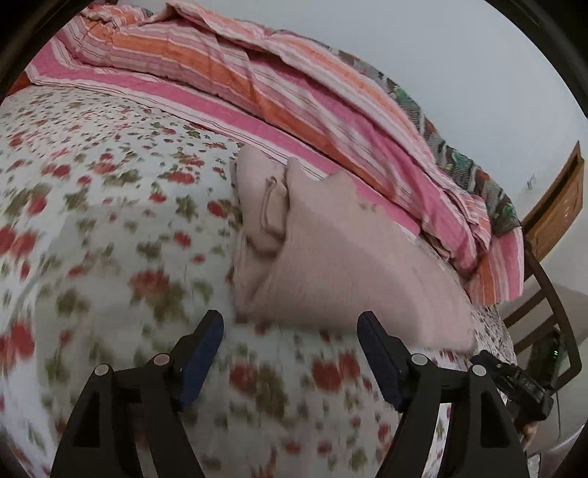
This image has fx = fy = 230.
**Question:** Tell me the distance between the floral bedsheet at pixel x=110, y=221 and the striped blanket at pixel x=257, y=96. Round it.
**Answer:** 13 inches

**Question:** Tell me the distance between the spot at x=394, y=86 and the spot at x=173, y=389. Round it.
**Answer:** 27 inches

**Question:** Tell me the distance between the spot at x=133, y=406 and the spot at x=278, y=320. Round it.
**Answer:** 4 inches

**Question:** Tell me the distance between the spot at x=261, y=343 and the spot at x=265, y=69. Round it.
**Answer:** 16 inches

